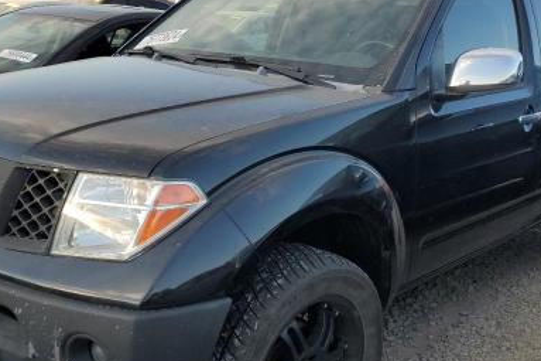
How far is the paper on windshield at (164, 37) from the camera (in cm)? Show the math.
Edges: (135, 47), (187, 28)
Physical size ~ 26.5 cm
Size in pixels = sqrt((187 - 135)**2 + (47 - 28)**2) = 55 px
Focal length ~ 710 px
Distance = focal length * physical size / size in pixels = 710 * 26.5 / 55 = 342.1 cm
